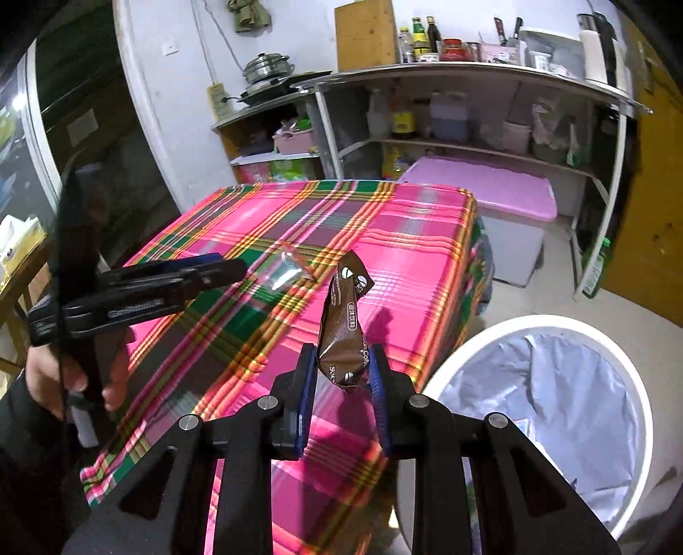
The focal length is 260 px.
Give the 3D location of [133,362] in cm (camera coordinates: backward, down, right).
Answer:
(-21.9, 8.5, -23.3)

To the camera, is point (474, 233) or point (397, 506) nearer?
point (397, 506)

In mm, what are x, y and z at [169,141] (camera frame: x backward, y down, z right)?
(-995, -759, -889)

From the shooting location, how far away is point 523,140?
26.97 inches

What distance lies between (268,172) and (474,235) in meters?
1.251

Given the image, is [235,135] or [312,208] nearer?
[312,208]

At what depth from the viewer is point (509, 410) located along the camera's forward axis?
0.812ft

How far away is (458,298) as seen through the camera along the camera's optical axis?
23.0 centimetres

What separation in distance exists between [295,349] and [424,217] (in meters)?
0.207

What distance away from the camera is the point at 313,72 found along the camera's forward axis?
90.6 centimetres

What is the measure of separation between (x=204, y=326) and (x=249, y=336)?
0.200 ft

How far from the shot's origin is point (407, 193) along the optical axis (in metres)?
0.340

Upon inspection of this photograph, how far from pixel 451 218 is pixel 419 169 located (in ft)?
2.351

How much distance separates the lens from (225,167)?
4.245 feet

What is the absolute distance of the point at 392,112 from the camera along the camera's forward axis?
94.5cm

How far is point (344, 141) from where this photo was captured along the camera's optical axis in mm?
975

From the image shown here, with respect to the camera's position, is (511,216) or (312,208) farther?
(511,216)

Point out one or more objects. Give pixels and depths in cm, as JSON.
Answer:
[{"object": "white trash bin", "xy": [551, 325], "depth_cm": 17.8}, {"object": "plaid tablecloth", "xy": [299, 239], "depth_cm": 31.2}, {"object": "coffee sachet", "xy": [342, 329], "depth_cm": 11.9}]
